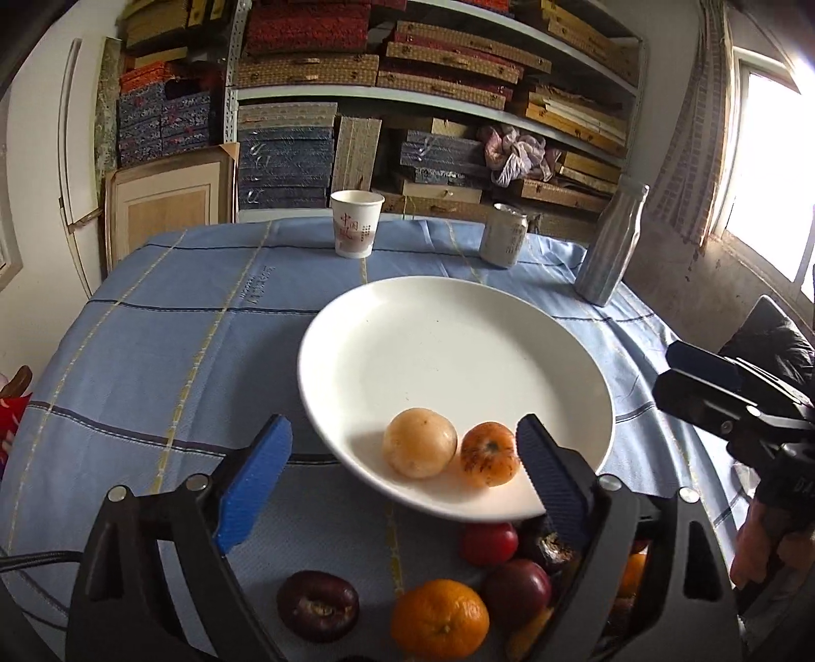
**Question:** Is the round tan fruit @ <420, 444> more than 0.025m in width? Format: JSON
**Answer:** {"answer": true}

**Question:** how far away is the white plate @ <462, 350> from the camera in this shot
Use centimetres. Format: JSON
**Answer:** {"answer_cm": 29.2}

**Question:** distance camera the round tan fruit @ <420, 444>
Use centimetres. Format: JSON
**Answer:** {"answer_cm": 16.9}

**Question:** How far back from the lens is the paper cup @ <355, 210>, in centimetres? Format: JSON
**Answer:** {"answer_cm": 37.3}

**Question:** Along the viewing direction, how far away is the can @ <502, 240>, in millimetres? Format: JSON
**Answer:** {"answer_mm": 438}

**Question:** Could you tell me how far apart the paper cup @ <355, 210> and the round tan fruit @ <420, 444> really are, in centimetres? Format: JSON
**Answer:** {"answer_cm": 30.9}

